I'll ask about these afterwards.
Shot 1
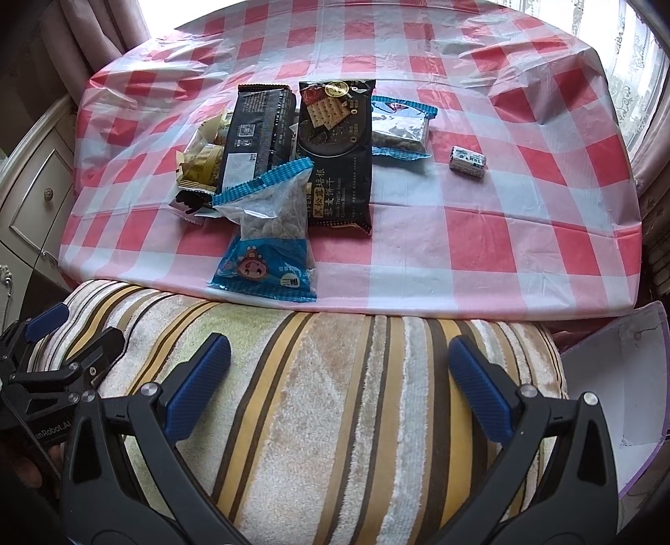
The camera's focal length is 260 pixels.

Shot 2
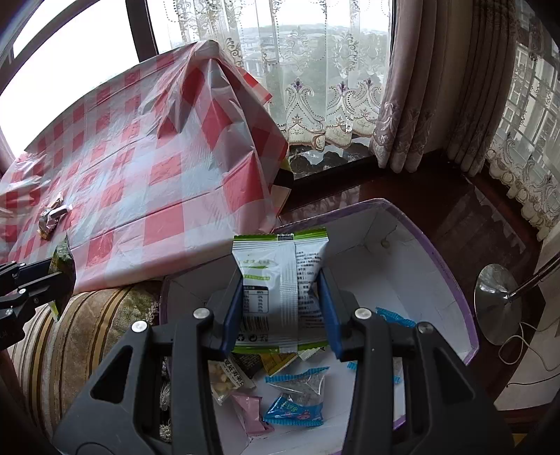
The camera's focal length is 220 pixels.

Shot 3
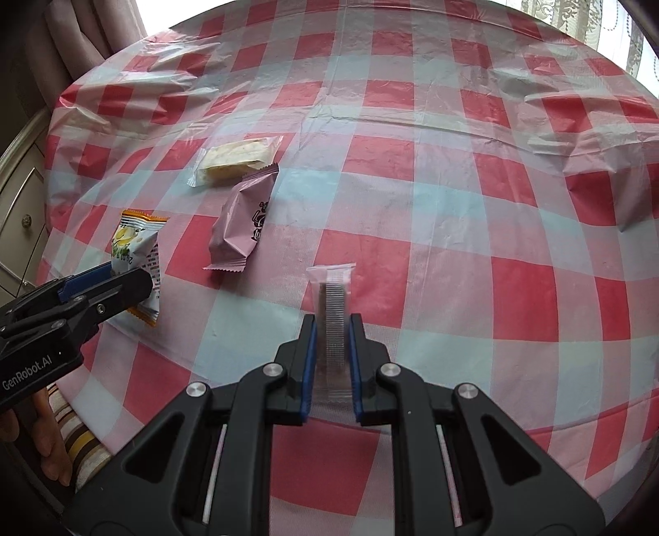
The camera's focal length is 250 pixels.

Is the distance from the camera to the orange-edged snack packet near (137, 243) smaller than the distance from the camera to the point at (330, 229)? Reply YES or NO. YES
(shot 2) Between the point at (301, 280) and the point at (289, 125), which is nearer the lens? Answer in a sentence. Looking at the point at (289, 125) and the point at (301, 280), what sits nearer the lens is the point at (301, 280).
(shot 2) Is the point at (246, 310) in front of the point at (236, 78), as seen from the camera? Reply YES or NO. YES
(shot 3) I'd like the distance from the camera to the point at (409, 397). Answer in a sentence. The distance from the camera to the point at (409, 397) comes out to 2.6 inches.
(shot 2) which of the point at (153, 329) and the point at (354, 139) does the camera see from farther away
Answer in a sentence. Of the pair the point at (153, 329) and the point at (354, 139), the one farther out is the point at (354, 139).
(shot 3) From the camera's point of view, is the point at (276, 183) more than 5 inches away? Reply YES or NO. YES
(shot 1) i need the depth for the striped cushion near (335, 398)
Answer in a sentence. The striped cushion near (335, 398) appears at a camera distance of 3.7 inches.
